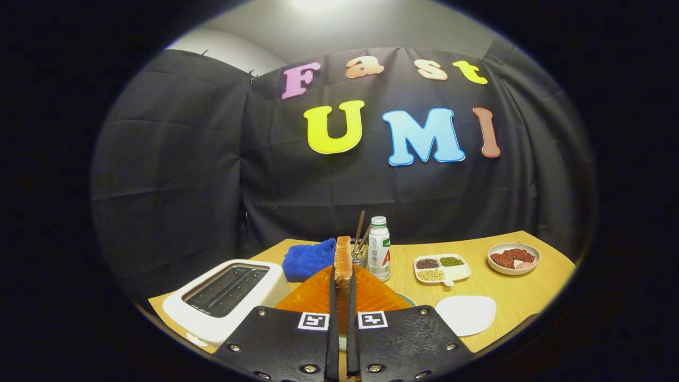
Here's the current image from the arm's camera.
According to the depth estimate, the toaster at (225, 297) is 15 cm from the camera.
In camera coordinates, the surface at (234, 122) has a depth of 80 cm.
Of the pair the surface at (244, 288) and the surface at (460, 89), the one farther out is the surface at (460, 89).
